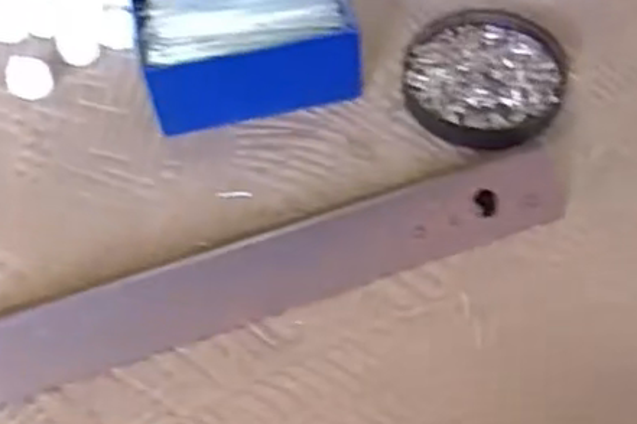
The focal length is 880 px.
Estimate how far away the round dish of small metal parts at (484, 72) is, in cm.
47.9
